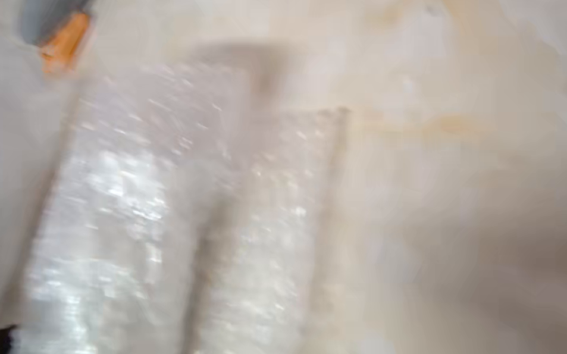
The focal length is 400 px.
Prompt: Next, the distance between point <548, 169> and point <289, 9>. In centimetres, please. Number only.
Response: 14.6

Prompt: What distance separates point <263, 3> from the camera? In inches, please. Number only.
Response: 9.2

